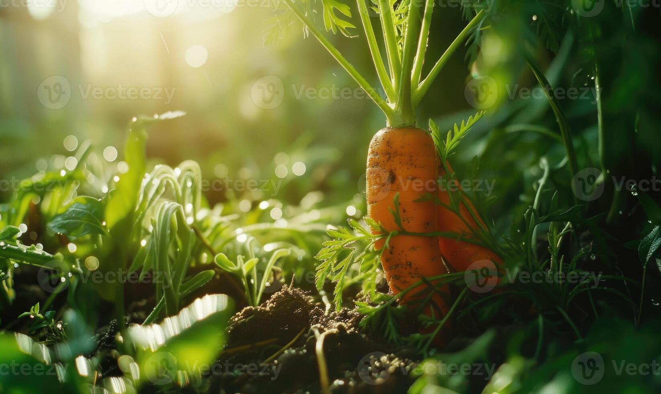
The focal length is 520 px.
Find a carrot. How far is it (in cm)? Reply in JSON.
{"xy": [410, 181], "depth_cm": 34.6}
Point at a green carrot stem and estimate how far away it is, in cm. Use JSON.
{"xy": [446, 58], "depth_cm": 34.6}
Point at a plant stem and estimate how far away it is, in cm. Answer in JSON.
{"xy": [558, 115], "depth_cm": 33.7}
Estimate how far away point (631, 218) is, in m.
0.349
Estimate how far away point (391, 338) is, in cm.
30.8
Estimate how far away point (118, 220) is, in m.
0.368
